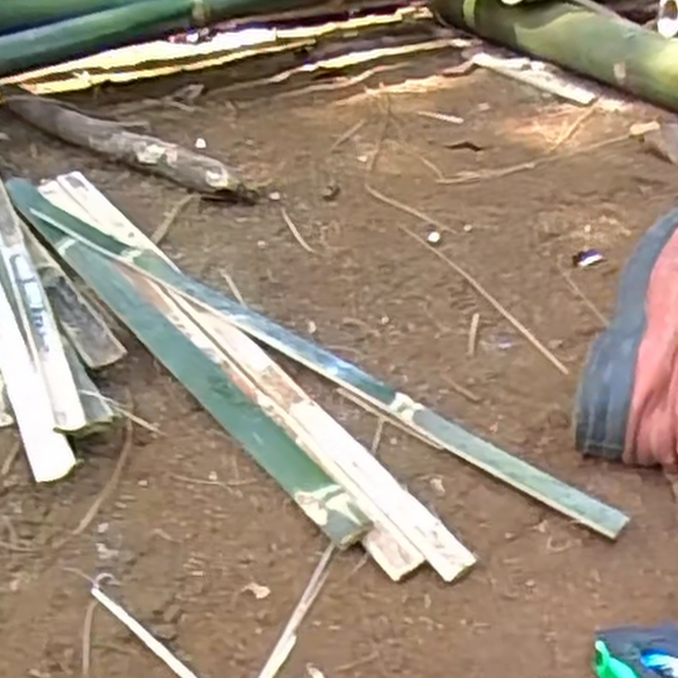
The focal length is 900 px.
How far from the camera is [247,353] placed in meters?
0.91

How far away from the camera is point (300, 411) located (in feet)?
2.74

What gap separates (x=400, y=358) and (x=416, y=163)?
497 mm

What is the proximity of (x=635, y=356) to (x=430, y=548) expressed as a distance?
260 mm

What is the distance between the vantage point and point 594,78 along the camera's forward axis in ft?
5.13

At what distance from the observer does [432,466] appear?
798 millimetres

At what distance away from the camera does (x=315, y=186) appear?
1269 millimetres

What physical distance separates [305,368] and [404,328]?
126 mm

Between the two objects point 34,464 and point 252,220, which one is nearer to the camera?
point 34,464

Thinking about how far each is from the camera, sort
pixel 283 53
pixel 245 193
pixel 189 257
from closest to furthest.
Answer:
pixel 189 257
pixel 245 193
pixel 283 53

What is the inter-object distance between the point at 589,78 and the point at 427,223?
626mm

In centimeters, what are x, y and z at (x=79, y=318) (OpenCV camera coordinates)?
(-27.6, -2.2, 95.1)

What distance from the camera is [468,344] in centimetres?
93.3

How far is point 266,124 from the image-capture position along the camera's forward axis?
1492 millimetres

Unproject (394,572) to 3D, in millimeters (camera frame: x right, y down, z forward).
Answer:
(43, 180, 701)

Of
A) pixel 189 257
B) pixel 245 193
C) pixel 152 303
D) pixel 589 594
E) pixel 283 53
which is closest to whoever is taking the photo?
pixel 589 594

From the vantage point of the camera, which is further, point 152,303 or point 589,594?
point 152,303

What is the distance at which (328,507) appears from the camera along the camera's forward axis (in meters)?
0.73

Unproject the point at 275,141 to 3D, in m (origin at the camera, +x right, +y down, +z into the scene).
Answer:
(-0.101, -0.310, 1.418)

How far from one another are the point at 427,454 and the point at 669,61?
92.0 centimetres

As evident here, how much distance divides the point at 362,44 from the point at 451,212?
2.682 feet

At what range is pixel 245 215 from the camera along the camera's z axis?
116.9cm

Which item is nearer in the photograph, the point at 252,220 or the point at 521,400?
the point at 521,400
